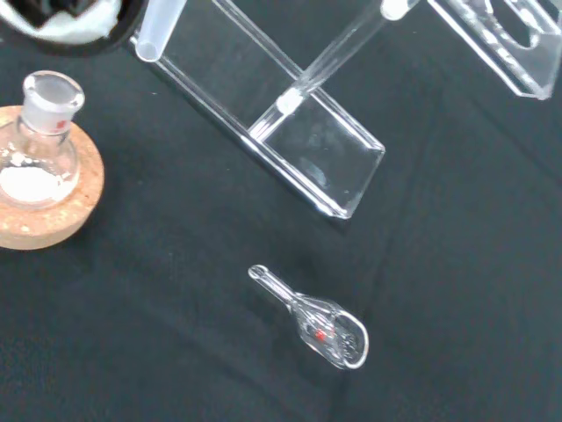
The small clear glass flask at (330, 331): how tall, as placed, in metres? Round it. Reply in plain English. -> It's 0.02 m tall.
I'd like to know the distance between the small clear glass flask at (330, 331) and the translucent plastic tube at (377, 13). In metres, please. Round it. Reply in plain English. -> Looks like 0.22 m.
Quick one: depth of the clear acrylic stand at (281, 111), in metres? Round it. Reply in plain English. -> 0.45 m from the camera.
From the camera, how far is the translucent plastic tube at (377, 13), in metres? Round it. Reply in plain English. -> Roughly 0.35 m from the viewpoint.
